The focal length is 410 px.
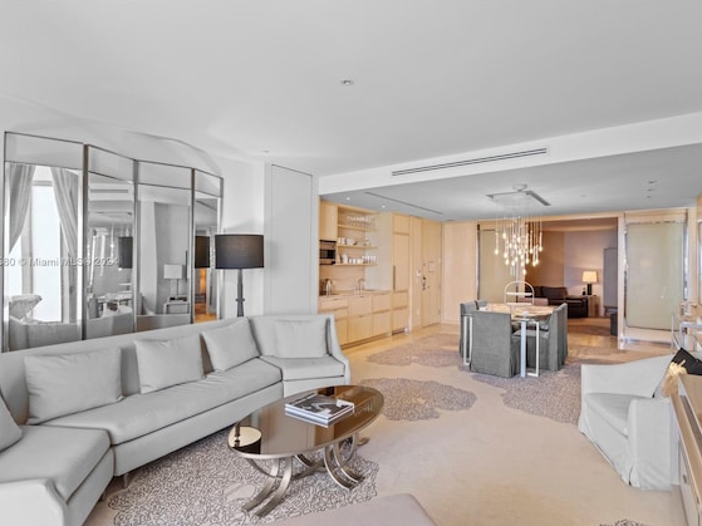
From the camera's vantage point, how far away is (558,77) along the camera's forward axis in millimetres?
2690

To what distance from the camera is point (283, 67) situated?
262 centimetres

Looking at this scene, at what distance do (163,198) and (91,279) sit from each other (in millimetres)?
1079

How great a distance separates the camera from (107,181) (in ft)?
12.4

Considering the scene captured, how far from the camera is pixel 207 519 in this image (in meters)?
2.29

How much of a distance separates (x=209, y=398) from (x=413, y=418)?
1753mm

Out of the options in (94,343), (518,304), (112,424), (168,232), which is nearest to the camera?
(112,424)

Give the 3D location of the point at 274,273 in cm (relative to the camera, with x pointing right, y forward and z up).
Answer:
(-97, 524, -13)

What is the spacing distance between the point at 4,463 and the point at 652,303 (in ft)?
28.6

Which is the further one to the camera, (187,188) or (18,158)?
(187,188)

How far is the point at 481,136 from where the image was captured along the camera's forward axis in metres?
3.93

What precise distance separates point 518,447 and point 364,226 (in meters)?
5.16

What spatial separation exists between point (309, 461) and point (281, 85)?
2622 mm

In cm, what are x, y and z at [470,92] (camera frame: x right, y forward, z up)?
(87, 295, 124)

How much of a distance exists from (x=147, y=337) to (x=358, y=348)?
377 centimetres

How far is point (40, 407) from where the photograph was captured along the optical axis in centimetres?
263

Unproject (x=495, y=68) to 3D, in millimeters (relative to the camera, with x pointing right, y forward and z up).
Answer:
(923, 2585, 1241)

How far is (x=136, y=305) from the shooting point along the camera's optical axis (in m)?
3.98

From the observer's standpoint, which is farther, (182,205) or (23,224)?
(182,205)

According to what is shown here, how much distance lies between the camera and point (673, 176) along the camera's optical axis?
4444 millimetres

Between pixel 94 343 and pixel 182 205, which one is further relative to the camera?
pixel 182 205

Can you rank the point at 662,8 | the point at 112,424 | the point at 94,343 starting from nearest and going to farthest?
the point at 662,8
the point at 112,424
the point at 94,343

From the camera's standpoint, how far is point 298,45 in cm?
237
